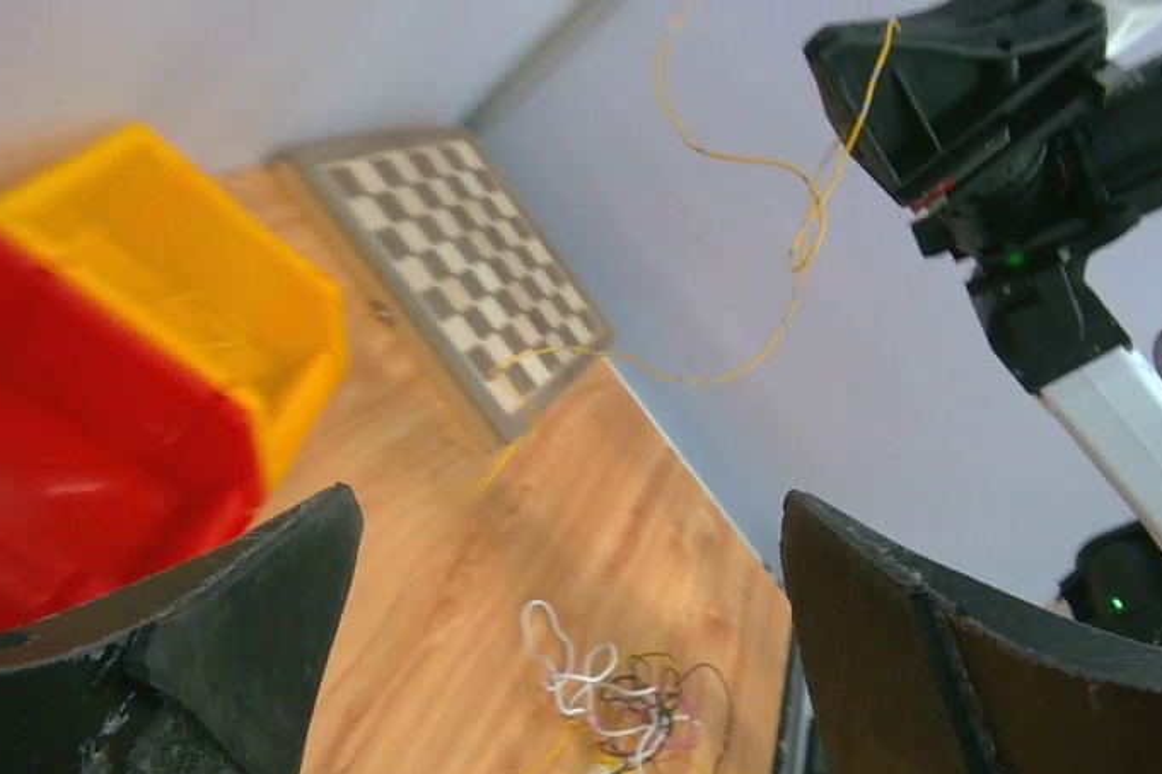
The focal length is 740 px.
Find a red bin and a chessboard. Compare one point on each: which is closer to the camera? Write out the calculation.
Red bin: pixel (50, 461), depth ≈ 36.0 cm
Chessboard: pixel (412, 191), depth ≈ 67.0 cm
Depths: 36.0 < 67.0
Closer: red bin
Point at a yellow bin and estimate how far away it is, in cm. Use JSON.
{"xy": [125, 217], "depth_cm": 42.8}
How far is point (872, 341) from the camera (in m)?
0.83
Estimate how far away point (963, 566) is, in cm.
91.3
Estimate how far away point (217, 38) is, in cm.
39.9
